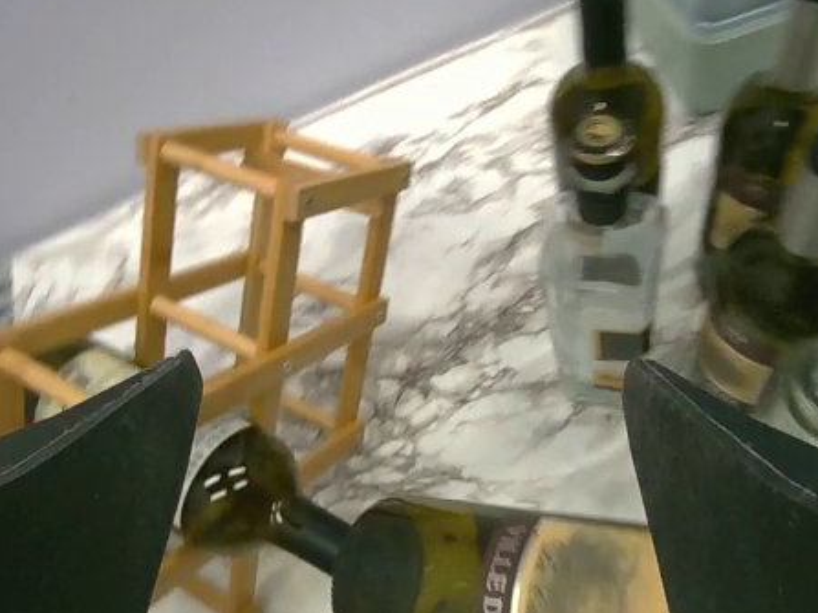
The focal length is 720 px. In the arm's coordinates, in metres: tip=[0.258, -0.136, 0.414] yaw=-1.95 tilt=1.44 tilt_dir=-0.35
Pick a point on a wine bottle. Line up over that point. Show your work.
Wine bottle: at (513, 606)
Where the gripper would land: (494, 528)
Error right in the picture ≈ 0.007 m
Error up in the picture ≈ -0.027 m
Picture right, in the arm's axes = (cos(yaw), sin(yaw)) = (cos(-1.95), sin(-1.95)) = (-0.370, -0.929)
Picture up, in the arm's axes = (-sin(yaw), cos(yaw)) = (0.929, -0.370)
Move = error right · picture right + error up · picture up = 0.007 · (-0.370, -0.929) + (-0.027) · (0.929, -0.370) = (-0.028, 0.003) m
Target = tip + move = (0.258, -0.136) + (-0.028, 0.003) = (0.230, -0.133) m
Distance to move = √((-0.028)² + 0.003²) = 0.028 m
Already lined up (within 0.02 m)? 0.028 ≥ 0.02, so no
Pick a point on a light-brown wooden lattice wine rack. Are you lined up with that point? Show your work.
Light-brown wooden lattice wine rack: at (293, 191)
Where the gripper would land: (494, 528)
Error right in the picture ≈ -0.105 m
Error up in the picture ≈ 0.188 m
Picture right, in the arm's axes = (cos(yaw), sin(yaw)) = (cos(-1.95), sin(-1.95)) = (-0.370, -0.929)
Picture up, in the arm's axes = (-sin(yaw), cos(yaw)) = (0.929, -0.370)
Move = error right · picture right + error up · picture up = -0.105 · (-0.370, -0.929) + 0.188 · (0.929, -0.370) = (0.214, 0.028) m
Target = tip + move = (0.258, -0.136) + (0.214, 0.028) = (0.472, -0.108) m
Distance to move = √(0.214² + 0.028²) = 0.216 m
Lined up (within 0.02 m)? 0.216 ≥ 0.02, so no
